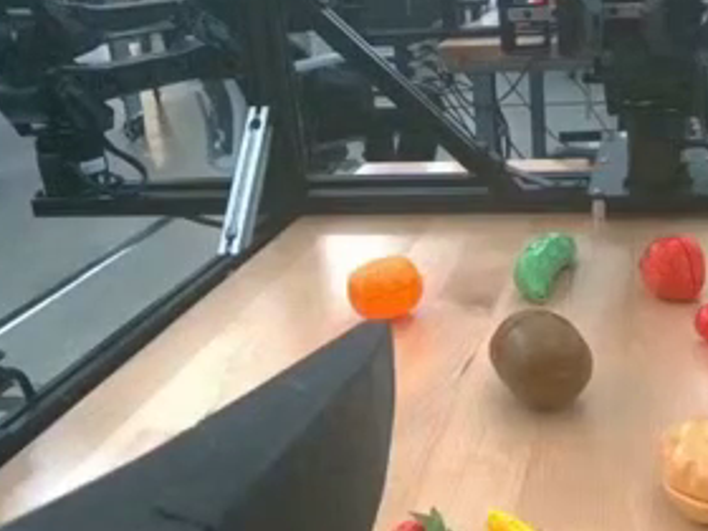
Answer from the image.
the spot at 653,324 z distance from camera:
20 in
the spot at 681,246 z distance from camera:
21 in
the spot at 64,173 z distance from camera:
36 in
the spot at 226,74 z distance from camera:
35 in
the spot at 479,24 z distance from camera:
88 in
